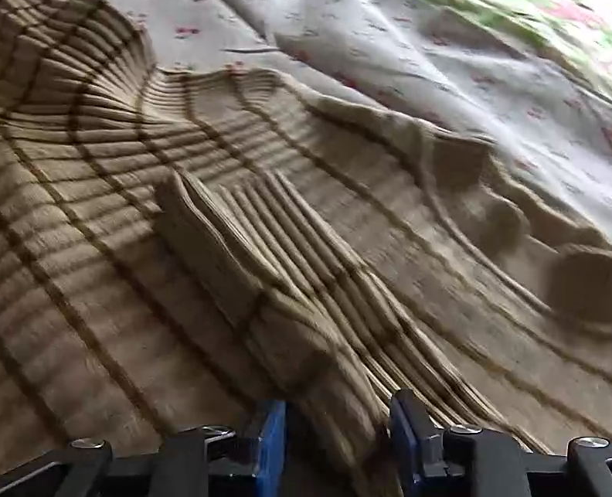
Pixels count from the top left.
How far from the camera would you say the point at [229, 457] is?
a. 5.0 cm
b. 32.9 cm
c. 9.3 cm
d. 17.5 cm
c
dist the point at [313, 12] to the point at [580, 34]?
a. 33.1 cm
b. 21.9 cm
c. 50.2 cm
a
What depth does the camera see the point at [313, 12] at?
a. 58.4 cm
b. 39.0 cm
c. 87.5 cm
d. 26.1 cm
b
Give me the range from the camera to the point at [580, 34].
a. 27.8 cm
b. 54.1 cm
b
